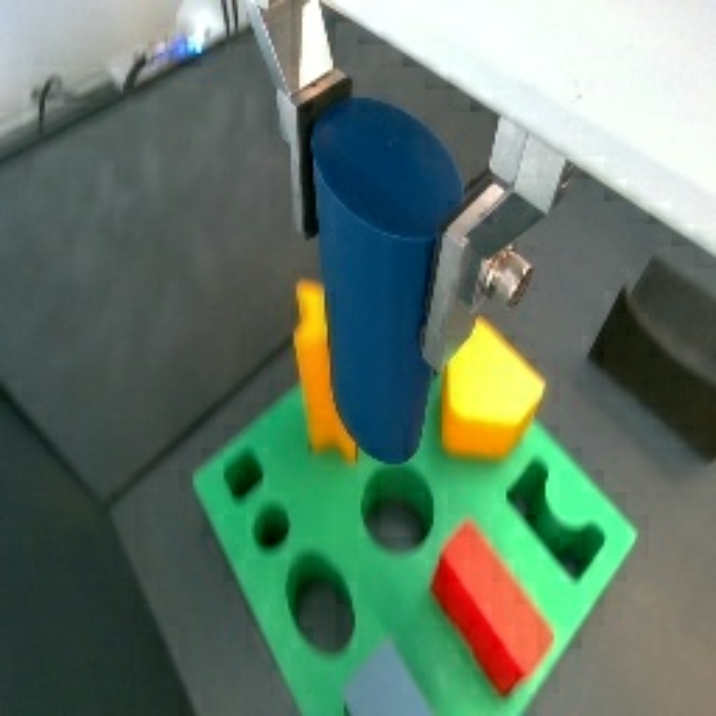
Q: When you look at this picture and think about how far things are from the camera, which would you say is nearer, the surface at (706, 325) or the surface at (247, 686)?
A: the surface at (247, 686)
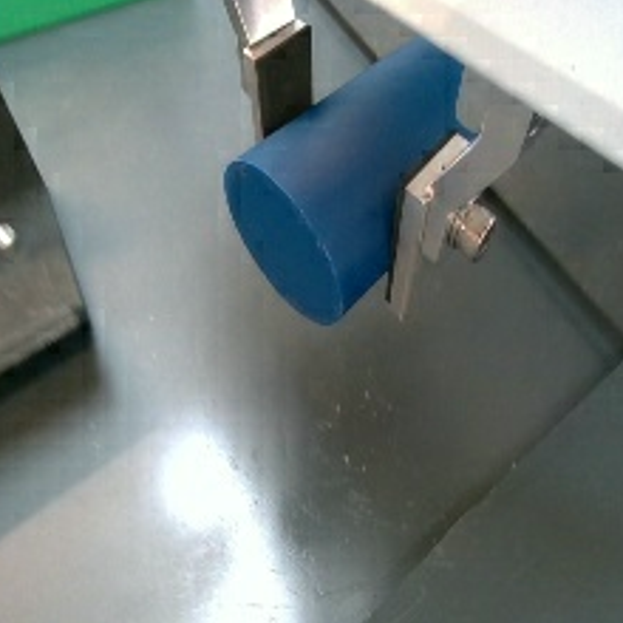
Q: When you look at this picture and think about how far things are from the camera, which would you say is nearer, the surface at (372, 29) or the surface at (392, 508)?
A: the surface at (392, 508)
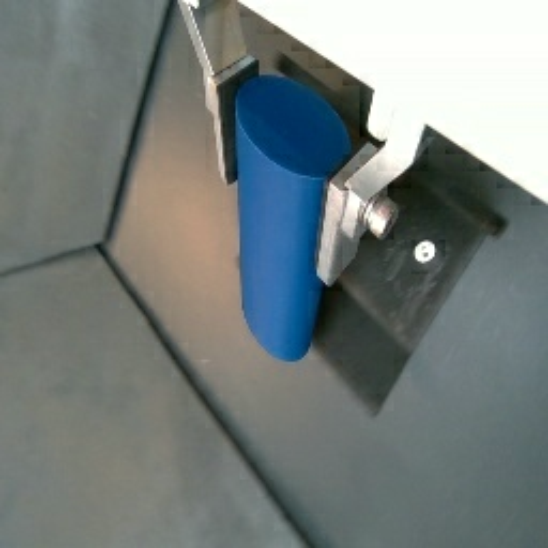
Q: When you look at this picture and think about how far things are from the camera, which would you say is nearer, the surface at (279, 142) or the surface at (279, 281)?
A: the surface at (279, 142)
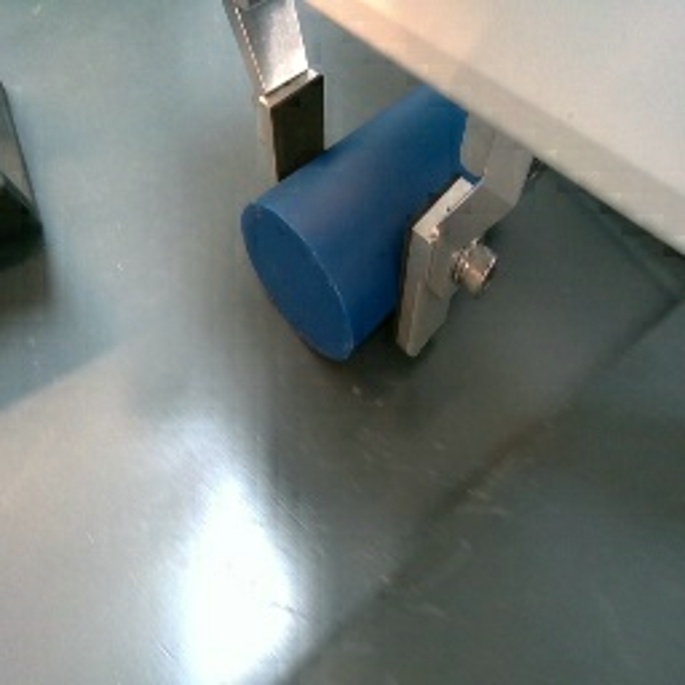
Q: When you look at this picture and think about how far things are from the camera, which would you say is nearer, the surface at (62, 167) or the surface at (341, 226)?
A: the surface at (341, 226)
